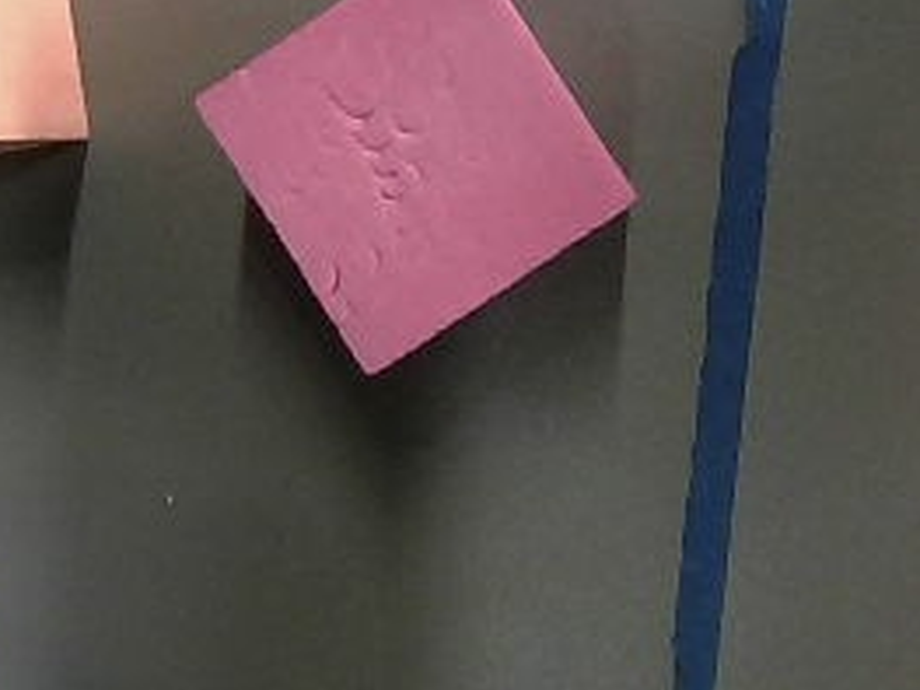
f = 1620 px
How wide is the magenta cube where the fingers would close on it? Tell me briefly. Somewhere near 59 mm.
